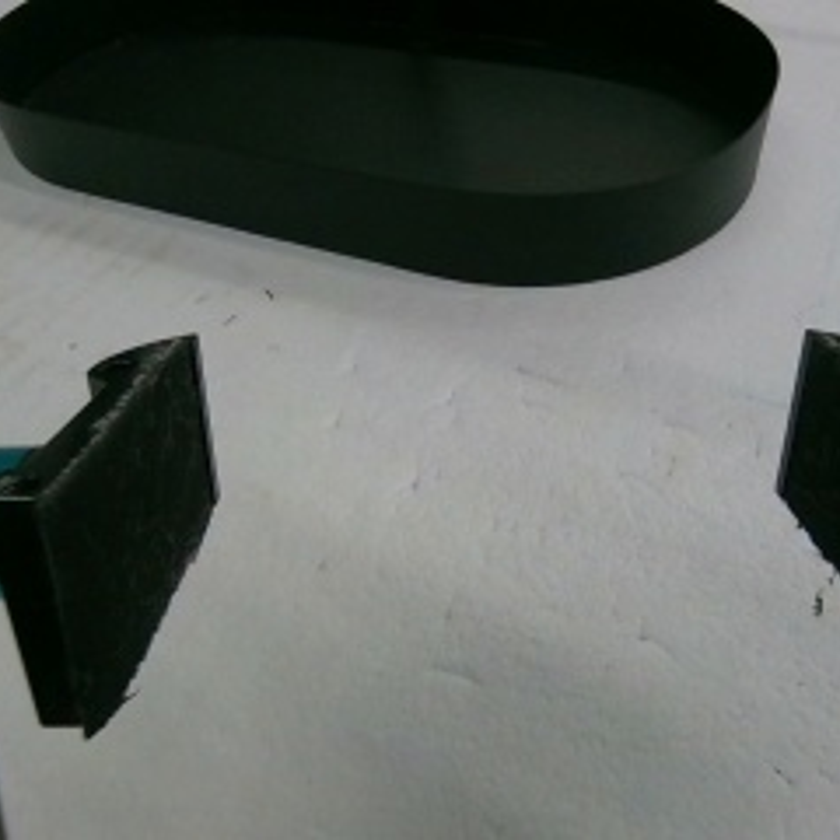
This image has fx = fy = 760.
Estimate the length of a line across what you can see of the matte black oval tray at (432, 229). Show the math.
Real span ≈ 24.8 cm
Opposite edges: (8, 143), (761, 143)
Span in the image = 761 - 8 = 753 px
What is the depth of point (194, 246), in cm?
23.9
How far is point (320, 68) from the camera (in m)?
0.318
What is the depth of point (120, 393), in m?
0.088
